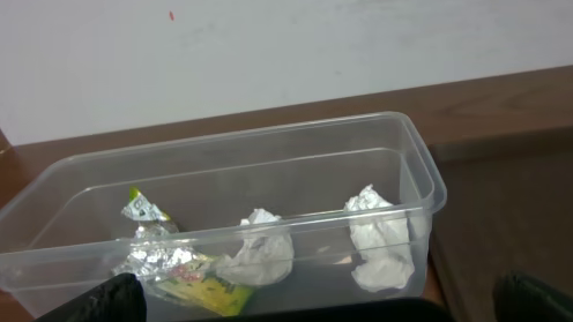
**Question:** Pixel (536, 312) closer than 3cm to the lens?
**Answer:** No

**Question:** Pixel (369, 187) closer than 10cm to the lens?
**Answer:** No

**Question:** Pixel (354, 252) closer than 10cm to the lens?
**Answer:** No

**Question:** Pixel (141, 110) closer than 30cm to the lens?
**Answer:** No

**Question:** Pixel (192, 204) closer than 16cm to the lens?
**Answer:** No

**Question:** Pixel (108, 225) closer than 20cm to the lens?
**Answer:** No

